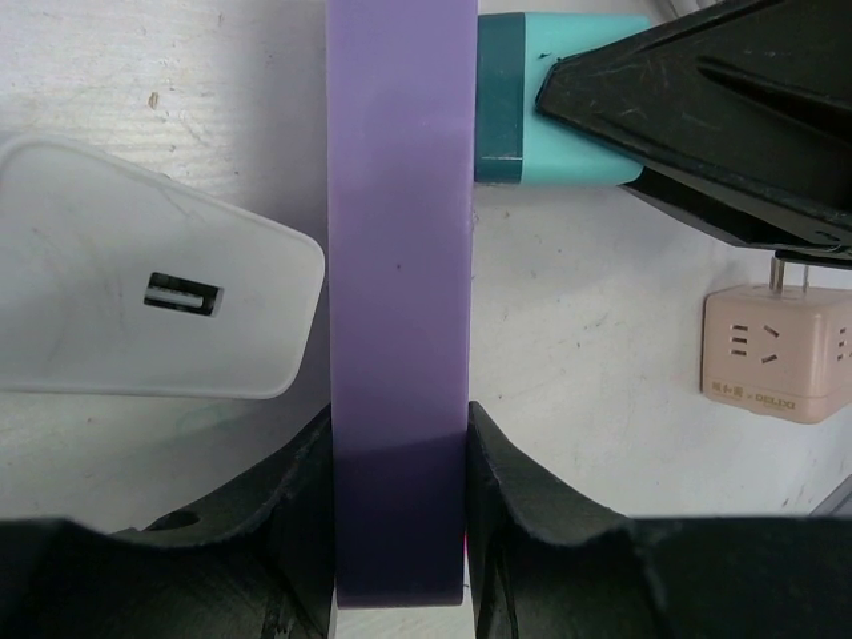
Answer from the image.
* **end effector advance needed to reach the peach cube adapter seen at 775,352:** 7.3 centimetres
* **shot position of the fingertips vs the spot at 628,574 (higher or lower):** Higher
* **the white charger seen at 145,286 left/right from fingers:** Left by 3.3 centimetres
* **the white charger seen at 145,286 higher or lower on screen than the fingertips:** Higher
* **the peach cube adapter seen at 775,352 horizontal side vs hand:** Right
